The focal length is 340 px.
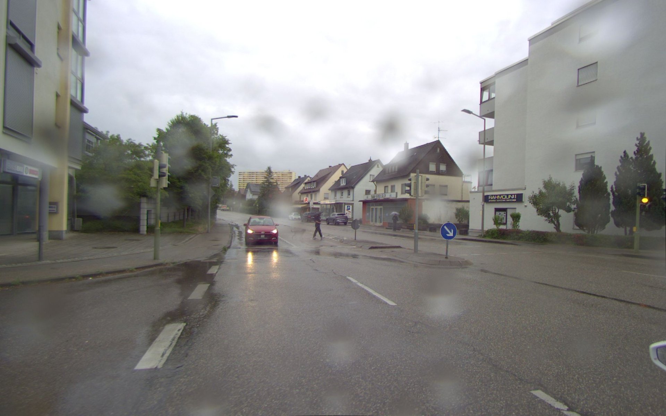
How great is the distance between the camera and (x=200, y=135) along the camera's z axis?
2502 cm

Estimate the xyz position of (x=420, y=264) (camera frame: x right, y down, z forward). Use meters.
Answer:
(2.93, 1.79, 11.80)

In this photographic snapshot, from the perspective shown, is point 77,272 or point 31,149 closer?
point 77,272

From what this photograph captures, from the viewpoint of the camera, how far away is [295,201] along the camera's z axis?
7829 centimetres

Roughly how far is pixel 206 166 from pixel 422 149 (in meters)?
28.5

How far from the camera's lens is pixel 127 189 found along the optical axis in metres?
18.8

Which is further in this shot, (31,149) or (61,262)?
(31,149)

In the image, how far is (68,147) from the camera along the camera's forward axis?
15472mm

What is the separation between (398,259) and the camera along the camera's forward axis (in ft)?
37.8

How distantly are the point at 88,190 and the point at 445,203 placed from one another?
34039mm

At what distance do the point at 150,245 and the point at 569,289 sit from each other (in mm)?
13662

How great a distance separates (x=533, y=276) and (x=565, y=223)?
58.1 feet

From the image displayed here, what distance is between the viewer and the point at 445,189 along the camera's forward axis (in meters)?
43.8

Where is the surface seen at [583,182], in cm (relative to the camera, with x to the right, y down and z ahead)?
(1360, -146, 1876)

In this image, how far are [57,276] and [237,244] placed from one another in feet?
30.7

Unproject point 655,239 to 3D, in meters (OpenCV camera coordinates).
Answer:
(16.32, 1.43, 17.41)

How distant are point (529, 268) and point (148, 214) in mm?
21523

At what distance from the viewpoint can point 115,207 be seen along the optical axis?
2170cm

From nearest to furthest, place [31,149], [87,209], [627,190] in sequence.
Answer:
[31,149], [627,190], [87,209]

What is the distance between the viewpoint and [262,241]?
17882 millimetres

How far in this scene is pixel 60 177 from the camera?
1443 cm

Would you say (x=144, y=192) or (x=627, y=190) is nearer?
(x=627, y=190)

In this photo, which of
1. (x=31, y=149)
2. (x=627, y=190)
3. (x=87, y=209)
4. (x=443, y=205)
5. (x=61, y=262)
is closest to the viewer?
(x=61, y=262)
